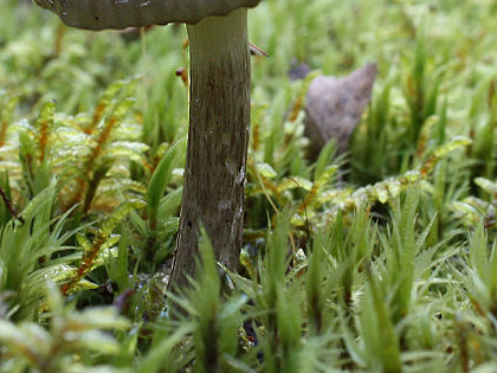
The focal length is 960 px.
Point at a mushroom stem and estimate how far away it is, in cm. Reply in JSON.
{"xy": [215, 143], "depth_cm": 16.5}
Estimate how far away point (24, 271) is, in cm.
16.1
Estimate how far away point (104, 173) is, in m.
0.191
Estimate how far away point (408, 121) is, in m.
0.217
